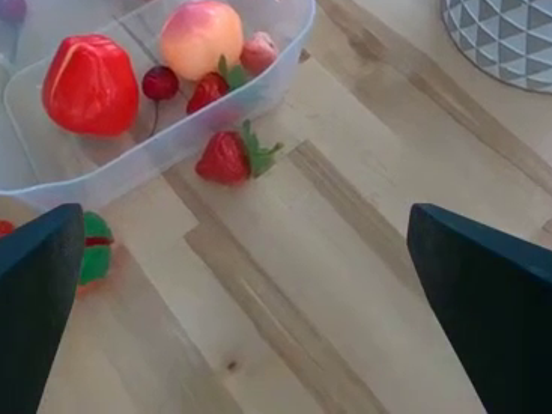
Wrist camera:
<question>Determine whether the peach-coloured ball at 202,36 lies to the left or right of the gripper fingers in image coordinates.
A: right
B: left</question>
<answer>B</answer>
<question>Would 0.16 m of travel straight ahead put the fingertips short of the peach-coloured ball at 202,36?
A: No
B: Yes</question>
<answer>B</answer>
